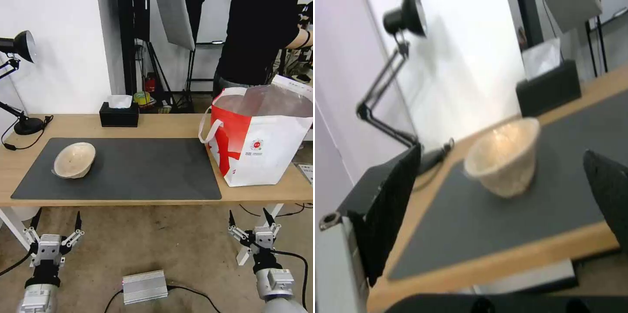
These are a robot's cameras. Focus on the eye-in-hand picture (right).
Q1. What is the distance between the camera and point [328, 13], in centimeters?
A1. 92.5 cm

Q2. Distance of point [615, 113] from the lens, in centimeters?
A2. 45.8 cm

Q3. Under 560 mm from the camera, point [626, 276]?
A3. no

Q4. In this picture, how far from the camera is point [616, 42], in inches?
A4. 94.0 in

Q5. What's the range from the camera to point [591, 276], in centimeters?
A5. 107.7 cm

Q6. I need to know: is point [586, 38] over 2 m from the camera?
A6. yes

